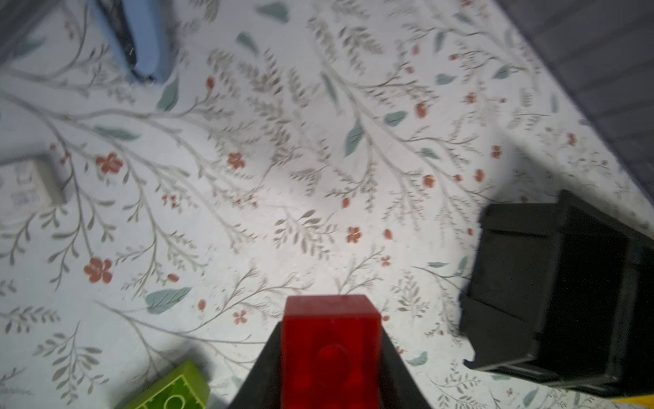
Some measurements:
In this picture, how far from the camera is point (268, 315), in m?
About 0.206 meters
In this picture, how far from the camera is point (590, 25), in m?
About 0.285 meters
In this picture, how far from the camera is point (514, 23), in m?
About 0.324 meters
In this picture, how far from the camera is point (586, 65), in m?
About 0.318 meters
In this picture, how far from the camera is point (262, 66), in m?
About 0.206 meters
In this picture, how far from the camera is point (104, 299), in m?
About 0.172 meters
